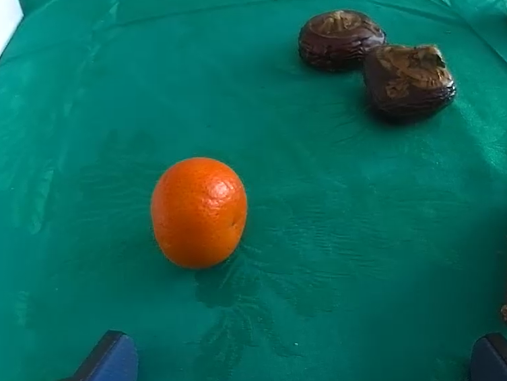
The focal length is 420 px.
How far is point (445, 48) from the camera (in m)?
0.215
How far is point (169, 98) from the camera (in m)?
0.188
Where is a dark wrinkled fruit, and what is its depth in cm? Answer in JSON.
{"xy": [407, 83], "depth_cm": 16.0}
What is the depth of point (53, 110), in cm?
18.9
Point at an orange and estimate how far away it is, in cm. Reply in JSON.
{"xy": [198, 201], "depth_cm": 11.4}
